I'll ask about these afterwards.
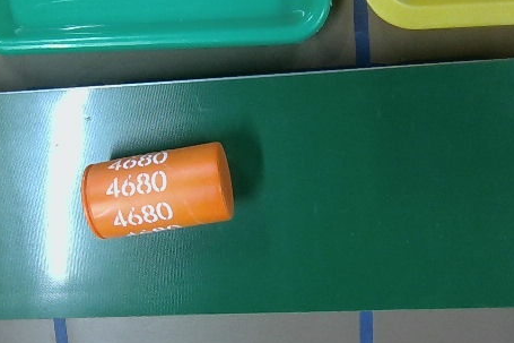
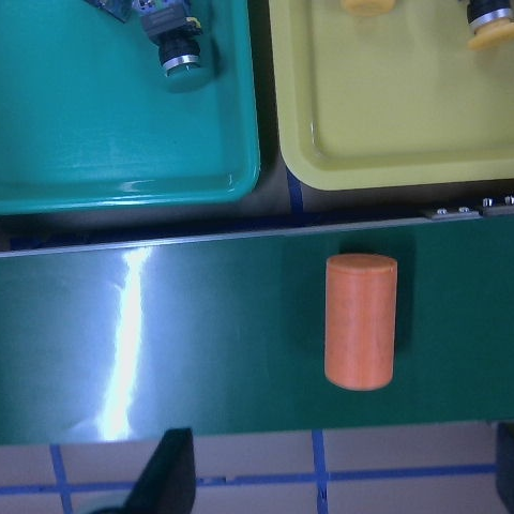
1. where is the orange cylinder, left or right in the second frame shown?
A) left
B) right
B
